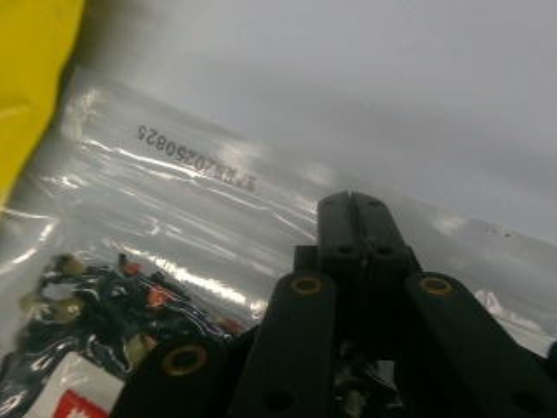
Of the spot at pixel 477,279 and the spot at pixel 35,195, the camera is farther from the spot at pixel 35,195.
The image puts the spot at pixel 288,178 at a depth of 0.13 meters.
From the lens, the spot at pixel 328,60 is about 0.14 meters away.
